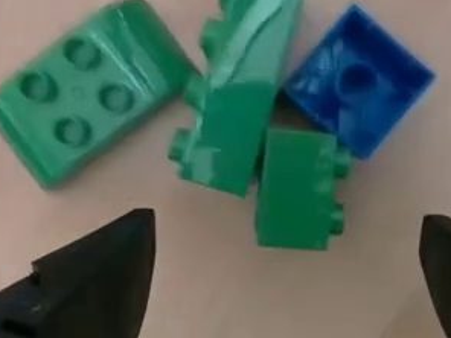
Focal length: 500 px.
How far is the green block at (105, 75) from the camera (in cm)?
14.5
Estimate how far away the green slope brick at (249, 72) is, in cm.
12.8
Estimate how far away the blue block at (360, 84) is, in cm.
13.9
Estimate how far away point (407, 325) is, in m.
0.162
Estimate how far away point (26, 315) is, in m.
0.061
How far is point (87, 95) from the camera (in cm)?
13.9
